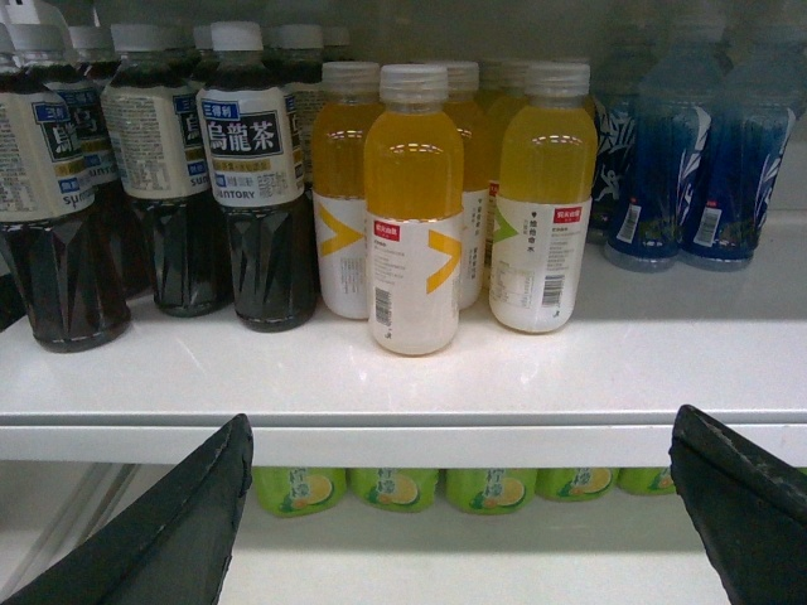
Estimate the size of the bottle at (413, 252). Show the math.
True span ≈ 18.3 cm
Opposite edges: (413, 64), (413, 354)
Apparent span = 354 - 64 = 290 px
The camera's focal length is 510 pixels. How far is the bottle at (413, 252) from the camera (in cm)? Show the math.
Depth = focal length · true span / apparent span = 510 · 18.3 / 290 = 32.2 cm
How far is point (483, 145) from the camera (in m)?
0.350
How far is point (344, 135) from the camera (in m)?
0.338
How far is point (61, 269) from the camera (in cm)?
33.5
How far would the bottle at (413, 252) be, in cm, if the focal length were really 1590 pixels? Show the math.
Depth = focal length · true span / apparent span = 1590 · 18.3 / 290 = 100.3 cm
